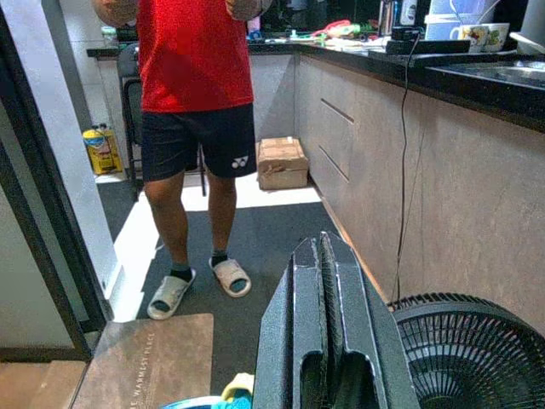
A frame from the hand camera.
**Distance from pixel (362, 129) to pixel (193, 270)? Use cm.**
about 91.4 centimeters

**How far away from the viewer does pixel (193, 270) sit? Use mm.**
about 1519 millimeters

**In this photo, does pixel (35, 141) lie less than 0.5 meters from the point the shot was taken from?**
no

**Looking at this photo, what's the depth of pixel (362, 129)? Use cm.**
about 133.6 centimeters

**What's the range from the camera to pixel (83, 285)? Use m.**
about 1.138 meters

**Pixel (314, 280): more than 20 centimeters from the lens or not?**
no

